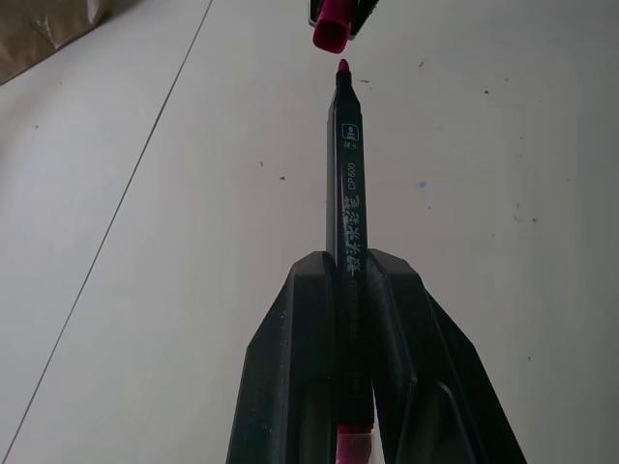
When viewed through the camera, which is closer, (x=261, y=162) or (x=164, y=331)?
(x=164, y=331)

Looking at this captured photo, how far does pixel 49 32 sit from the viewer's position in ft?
1.220

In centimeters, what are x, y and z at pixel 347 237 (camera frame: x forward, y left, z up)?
(9.2, -0.9, -0.1)

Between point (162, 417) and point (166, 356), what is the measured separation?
1.11 inches

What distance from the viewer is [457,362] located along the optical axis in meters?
0.063

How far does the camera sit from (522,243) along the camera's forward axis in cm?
16.3

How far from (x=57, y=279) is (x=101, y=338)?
0.065m

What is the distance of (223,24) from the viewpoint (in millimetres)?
331

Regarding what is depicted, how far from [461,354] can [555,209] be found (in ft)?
0.438

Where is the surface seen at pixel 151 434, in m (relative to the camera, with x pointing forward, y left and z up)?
(0.171, 0.071, -0.091)

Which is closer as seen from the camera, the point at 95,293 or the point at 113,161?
the point at 95,293

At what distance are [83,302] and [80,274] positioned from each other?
0.022 meters

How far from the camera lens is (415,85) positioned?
0.739 feet

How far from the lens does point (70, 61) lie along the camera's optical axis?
1.309ft

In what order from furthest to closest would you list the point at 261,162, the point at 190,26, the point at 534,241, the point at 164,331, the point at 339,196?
the point at 190,26 > the point at 261,162 > the point at 164,331 > the point at 534,241 > the point at 339,196

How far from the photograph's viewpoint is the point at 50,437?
0.617ft

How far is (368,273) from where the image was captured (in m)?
0.087

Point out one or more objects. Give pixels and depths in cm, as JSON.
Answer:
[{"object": "marker", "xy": [347, 185], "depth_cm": 9.9}]
